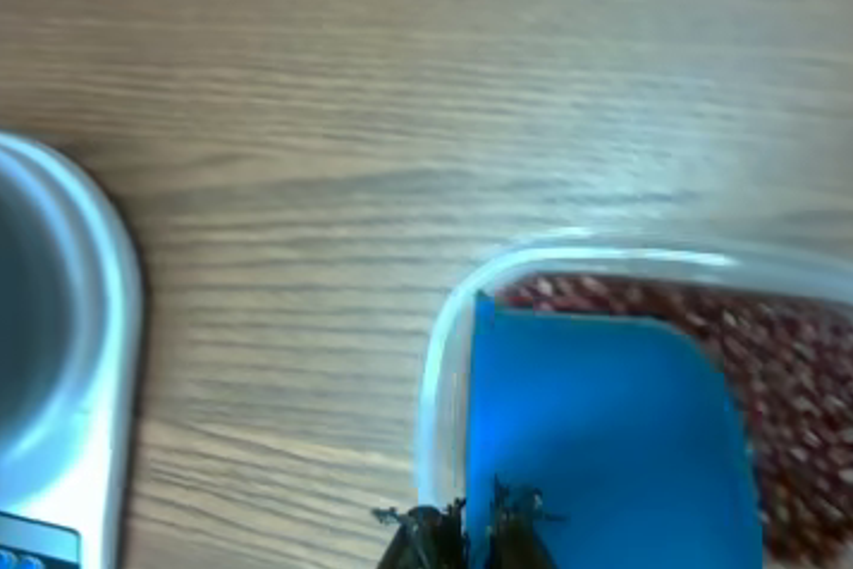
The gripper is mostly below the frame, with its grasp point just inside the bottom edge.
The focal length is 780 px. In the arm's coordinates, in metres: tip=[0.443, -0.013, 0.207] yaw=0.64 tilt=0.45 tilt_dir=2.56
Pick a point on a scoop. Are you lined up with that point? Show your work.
Scoop: pixel (615, 484)
Spot straight below the gripper: (579, 352)
Gap right in the picture ≈ 0.016 m
Gap up in the picture ≈ 0.006 m, ignoring height (the point only appears below the landing spot because of the viewpoint)
Picture right, in the arm's axes = (cos(yaw), sin(yaw)) = (cos(0.64), sin(0.64)) = (0.802, 0.597)
Picture up, in the arm's axes = (-sin(yaw), cos(yaw)) = (-0.597, 0.802)
Move = gap right * picture right + gap up * picture up = 0.016 * (0.802, 0.597) + 0.006 * (-0.597, 0.802) = (0.009, 0.014) m
Target = tip + move = (0.443, -0.013) + (0.009, 0.014) = (0.452, 0.001) m
Distance to move = sqrt(0.009^2 + 0.014^2) = 0.017 m
Lined up (within 0.02 m)? 0.017 < 0.02, so yes
